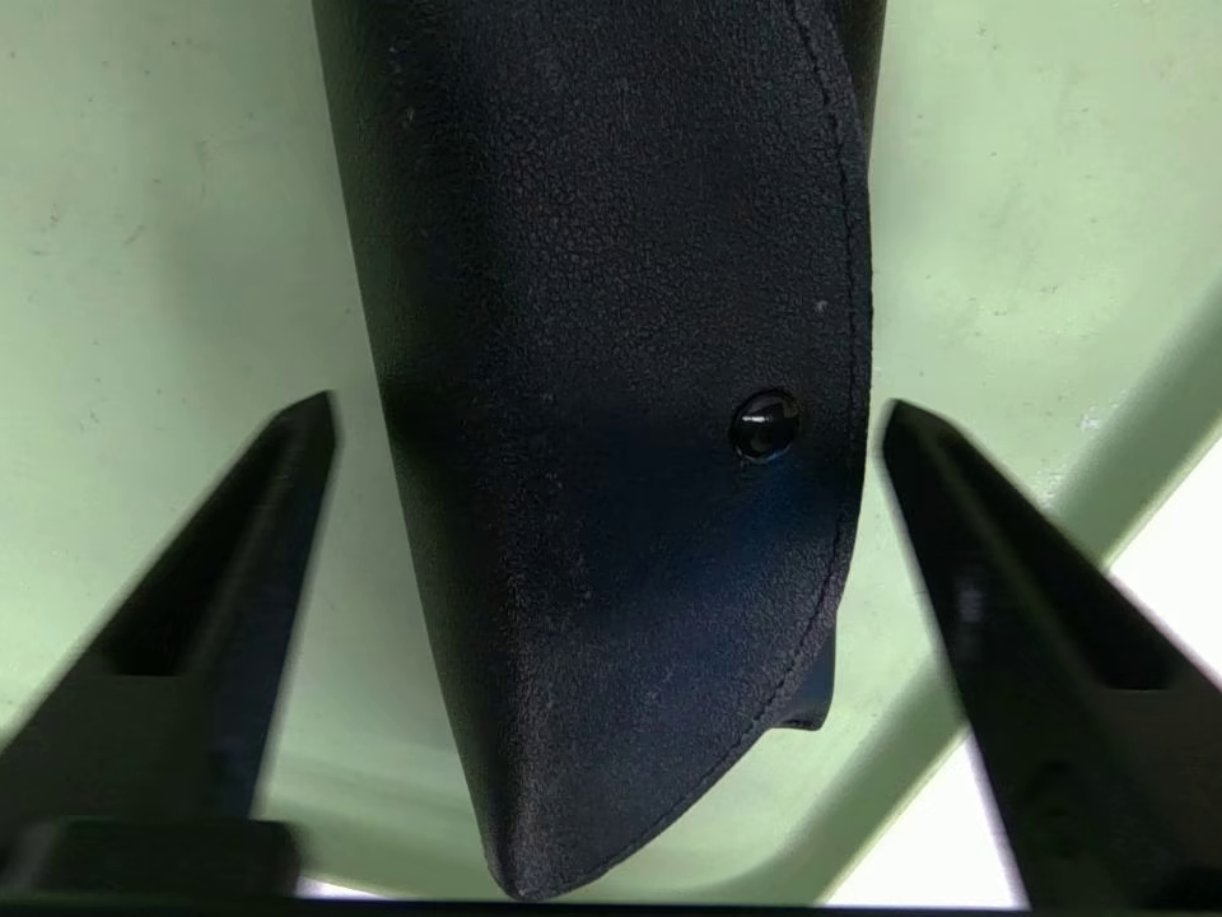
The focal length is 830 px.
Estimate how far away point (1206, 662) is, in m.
0.171
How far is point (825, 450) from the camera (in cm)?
11.2
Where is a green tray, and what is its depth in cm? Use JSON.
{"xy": [38, 291], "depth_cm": 13.1}
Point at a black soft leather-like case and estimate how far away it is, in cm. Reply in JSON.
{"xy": [605, 150], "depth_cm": 8.9}
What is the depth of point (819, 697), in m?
0.155
